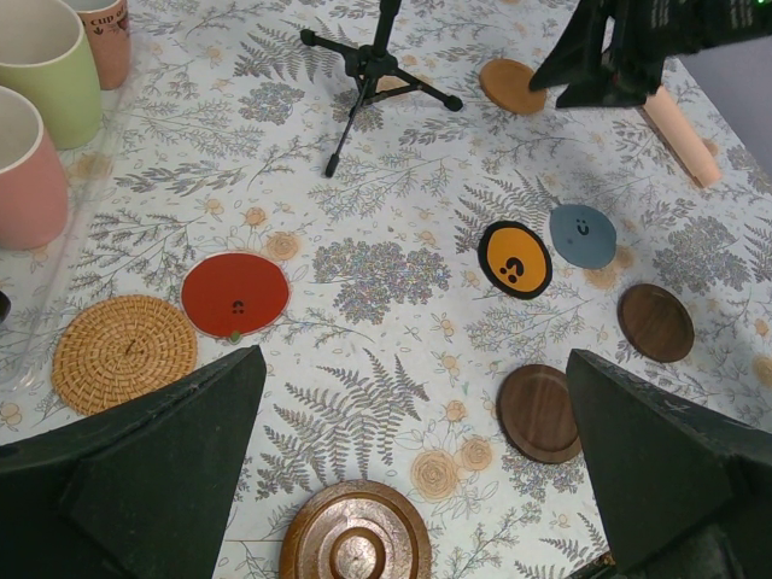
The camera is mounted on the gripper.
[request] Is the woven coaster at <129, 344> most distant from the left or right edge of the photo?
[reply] right
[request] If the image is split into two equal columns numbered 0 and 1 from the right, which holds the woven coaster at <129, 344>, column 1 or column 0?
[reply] column 1
